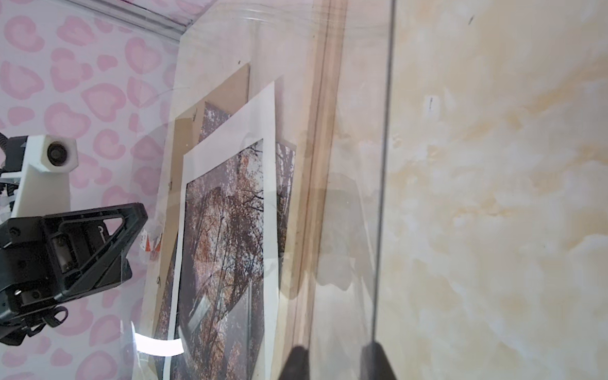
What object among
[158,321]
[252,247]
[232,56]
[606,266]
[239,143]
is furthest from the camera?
[158,321]

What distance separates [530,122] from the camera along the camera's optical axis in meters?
0.15

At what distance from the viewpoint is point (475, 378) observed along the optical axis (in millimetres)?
167

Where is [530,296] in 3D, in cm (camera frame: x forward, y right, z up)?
(14.9, 10.1, -4.4)

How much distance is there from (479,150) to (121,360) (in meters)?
0.86

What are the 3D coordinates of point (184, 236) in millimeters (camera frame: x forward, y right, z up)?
(551, -180, -65)

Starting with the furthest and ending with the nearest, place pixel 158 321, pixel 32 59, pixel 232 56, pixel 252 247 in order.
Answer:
pixel 32 59 → pixel 158 321 → pixel 232 56 → pixel 252 247

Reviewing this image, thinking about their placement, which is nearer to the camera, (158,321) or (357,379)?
(357,379)

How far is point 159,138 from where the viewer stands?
0.81m

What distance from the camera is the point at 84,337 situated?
755 millimetres

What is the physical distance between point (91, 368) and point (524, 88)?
0.90 meters

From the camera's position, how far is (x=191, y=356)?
0.46m

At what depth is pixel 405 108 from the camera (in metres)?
0.22

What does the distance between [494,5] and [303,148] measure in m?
0.16

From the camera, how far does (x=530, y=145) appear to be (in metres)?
0.15

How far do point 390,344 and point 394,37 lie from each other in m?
0.19

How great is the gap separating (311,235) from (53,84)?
2.241 ft

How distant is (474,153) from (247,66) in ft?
1.05

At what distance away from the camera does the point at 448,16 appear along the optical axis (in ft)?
0.64

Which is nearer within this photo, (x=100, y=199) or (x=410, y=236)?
(x=410, y=236)

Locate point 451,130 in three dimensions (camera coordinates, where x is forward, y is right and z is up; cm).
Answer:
(18.8, 8.3, 3.2)

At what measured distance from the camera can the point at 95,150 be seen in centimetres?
74.3
